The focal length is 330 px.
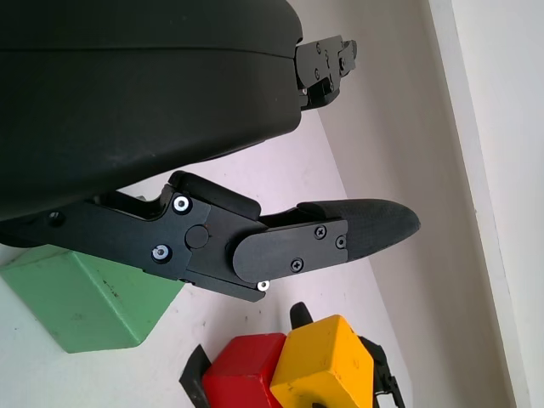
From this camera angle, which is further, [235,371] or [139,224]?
[235,371]

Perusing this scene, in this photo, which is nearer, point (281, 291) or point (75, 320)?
point (75, 320)

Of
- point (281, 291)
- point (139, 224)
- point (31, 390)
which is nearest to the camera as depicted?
point (139, 224)

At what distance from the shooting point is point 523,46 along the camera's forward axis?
0.46 meters

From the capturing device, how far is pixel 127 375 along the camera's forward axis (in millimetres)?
163

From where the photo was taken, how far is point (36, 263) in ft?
0.38

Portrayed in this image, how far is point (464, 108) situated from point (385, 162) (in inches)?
5.84

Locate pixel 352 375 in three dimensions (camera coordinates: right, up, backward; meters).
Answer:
(0.048, -0.103, -0.195)

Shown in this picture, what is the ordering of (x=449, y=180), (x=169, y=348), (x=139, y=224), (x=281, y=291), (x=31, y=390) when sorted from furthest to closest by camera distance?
(x=449, y=180)
(x=281, y=291)
(x=169, y=348)
(x=31, y=390)
(x=139, y=224)

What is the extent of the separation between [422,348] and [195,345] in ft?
2.32

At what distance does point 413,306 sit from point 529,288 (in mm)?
208

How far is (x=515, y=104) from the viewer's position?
1.614ft

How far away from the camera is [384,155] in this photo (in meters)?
0.59

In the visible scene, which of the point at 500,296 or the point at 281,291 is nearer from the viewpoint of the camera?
the point at 281,291

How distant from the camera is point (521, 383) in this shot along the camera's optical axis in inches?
25.99

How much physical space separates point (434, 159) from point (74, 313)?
0.58 meters

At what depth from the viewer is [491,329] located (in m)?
0.68

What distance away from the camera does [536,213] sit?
0.54 metres

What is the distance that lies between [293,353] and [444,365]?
0.72 m

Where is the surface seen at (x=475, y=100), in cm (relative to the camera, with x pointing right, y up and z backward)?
(31.2, 15.3, -50.5)

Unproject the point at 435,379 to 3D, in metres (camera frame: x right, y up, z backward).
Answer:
(0.386, -0.420, -0.776)

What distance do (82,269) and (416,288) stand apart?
2.290 ft

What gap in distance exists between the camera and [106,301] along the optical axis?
11.7 cm
